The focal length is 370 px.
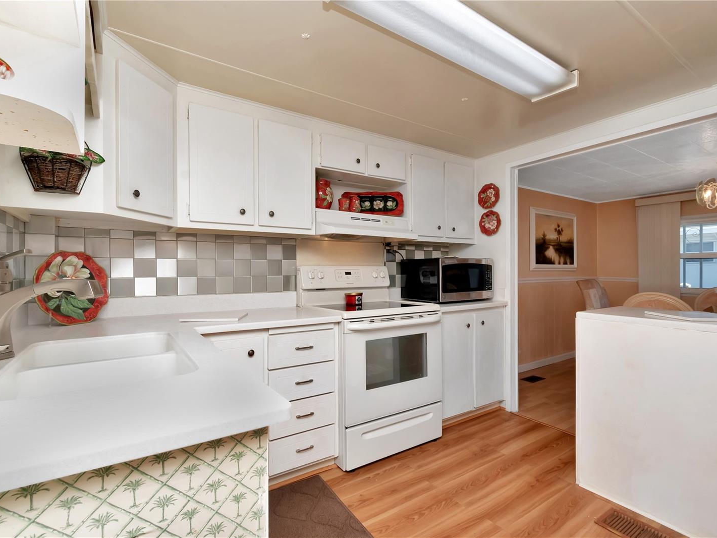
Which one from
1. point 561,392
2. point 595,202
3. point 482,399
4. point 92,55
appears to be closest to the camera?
point 92,55

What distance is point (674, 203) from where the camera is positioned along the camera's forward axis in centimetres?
487

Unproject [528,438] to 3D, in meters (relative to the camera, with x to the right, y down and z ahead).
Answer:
(1.21, 1.21, 2.64)

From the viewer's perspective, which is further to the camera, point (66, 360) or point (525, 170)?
point (525, 170)

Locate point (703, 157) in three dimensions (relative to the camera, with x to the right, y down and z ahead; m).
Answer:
(3.26, -1.06, 3.48)

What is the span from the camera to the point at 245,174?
2240 mm

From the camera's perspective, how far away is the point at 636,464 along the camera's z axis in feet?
5.97

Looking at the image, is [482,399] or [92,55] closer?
[92,55]

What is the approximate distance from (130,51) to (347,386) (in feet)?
6.75

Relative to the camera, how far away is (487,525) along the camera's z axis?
1.74 meters

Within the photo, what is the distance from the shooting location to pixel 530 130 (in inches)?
108

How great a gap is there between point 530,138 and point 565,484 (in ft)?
7.92

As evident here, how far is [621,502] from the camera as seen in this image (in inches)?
74.0

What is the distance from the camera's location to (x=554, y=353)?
4.81m

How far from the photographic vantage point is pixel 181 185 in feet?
6.72

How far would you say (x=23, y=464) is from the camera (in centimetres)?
50

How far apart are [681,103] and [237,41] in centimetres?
255

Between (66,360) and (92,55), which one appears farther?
(66,360)

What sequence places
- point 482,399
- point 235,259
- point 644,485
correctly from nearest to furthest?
point 644,485
point 235,259
point 482,399

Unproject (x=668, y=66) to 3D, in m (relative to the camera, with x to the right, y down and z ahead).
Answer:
(1.59, -1.04, 1.89)

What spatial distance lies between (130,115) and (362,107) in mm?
1280

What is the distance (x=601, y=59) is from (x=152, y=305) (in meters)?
2.77

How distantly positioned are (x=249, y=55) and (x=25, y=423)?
5.72ft
